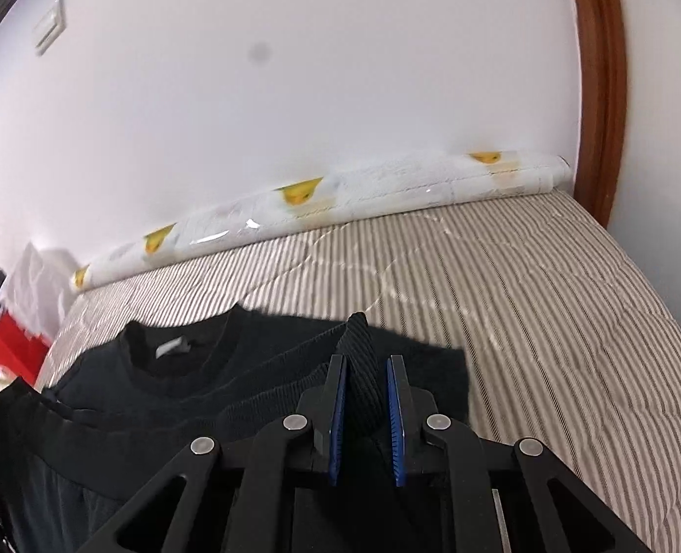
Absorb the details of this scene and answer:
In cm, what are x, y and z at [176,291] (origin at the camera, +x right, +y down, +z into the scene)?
(-21.5, 1.8, 36.1)

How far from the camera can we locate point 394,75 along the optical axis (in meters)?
0.312

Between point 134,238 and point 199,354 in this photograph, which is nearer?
point 199,354

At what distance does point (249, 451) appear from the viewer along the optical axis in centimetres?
7.0

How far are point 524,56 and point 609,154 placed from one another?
19.4 cm

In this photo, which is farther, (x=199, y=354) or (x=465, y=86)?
(x=465, y=86)

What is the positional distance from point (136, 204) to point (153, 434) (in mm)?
374

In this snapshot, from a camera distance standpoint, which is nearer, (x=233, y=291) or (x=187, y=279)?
(x=233, y=291)

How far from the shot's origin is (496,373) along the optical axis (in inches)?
7.42

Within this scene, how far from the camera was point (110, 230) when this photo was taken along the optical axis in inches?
17.21

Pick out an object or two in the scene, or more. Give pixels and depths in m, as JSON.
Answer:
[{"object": "striped mattress", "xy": [582, 320], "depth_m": 0.193}]

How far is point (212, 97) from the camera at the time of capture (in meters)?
0.321

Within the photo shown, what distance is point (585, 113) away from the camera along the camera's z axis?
29.3 centimetres

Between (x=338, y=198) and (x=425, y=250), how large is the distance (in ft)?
0.415

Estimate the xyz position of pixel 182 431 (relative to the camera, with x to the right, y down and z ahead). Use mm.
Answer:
(-124, 116, 191)

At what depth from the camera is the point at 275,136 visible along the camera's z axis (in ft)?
1.192

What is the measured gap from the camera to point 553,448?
135mm

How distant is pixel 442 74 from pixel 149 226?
49.0 cm
